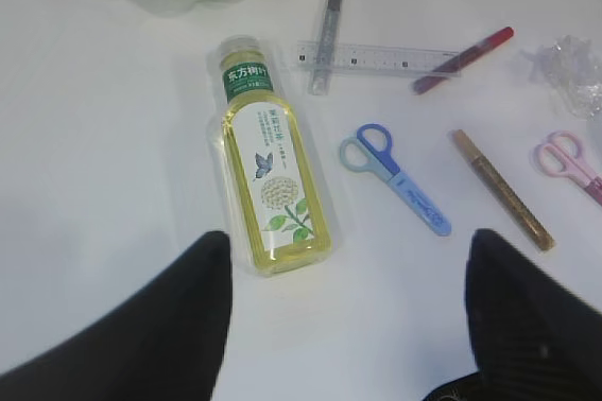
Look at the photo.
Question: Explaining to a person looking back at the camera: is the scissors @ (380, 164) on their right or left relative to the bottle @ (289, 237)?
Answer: left

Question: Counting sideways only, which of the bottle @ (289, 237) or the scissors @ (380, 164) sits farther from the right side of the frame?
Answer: the bottle

